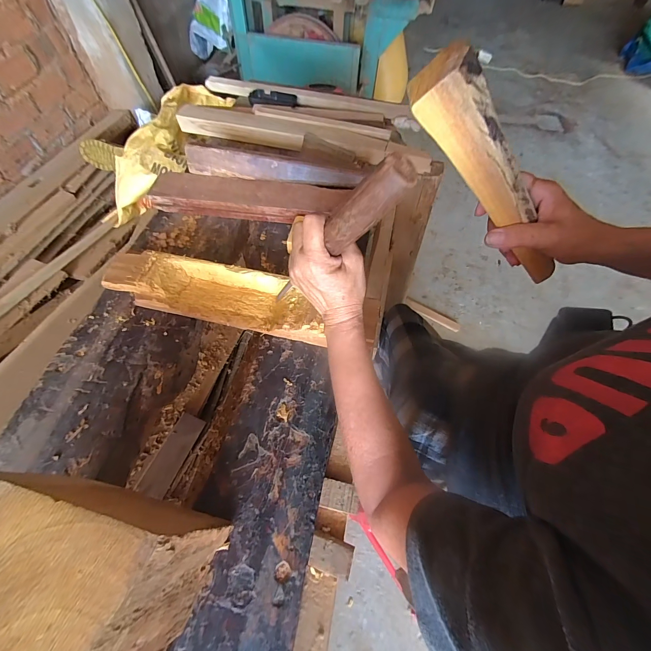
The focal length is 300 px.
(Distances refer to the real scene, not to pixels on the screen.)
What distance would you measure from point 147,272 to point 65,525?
12.78 inches

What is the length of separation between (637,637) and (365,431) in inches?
8.39

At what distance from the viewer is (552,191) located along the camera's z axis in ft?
0.976

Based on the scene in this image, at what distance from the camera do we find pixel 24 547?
204mm

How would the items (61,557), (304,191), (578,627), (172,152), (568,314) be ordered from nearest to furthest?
(578,627)
(61,557)
(568,314)
(304,191)
(172,152)

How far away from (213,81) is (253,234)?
0.535 metres

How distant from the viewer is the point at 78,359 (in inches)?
16.58

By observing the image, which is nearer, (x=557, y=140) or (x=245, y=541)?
(x=245, y=541)

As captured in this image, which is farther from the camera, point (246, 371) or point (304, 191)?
point (304, 191)

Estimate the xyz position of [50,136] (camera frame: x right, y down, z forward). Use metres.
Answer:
(-1.121, -0.769, 1.243)

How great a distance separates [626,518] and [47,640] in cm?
31.4

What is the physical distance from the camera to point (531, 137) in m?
2.055

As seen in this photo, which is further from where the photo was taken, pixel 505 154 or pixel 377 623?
pixel 377 623

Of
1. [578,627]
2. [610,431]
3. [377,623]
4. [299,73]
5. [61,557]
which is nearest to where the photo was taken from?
[578,627]

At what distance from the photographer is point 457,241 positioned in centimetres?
146.7

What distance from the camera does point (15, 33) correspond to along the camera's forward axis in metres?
1.072

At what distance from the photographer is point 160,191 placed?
0.545 meters

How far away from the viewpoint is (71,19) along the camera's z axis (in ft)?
3.907

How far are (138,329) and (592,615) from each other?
50.8 centimetres

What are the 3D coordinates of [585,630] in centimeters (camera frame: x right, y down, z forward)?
(9.1, 10.7, 10.7)

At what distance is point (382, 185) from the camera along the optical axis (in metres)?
0.228

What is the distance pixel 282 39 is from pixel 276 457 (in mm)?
1855

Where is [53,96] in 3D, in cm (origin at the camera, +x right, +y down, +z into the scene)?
(-109.2, -91.8, 122.3)
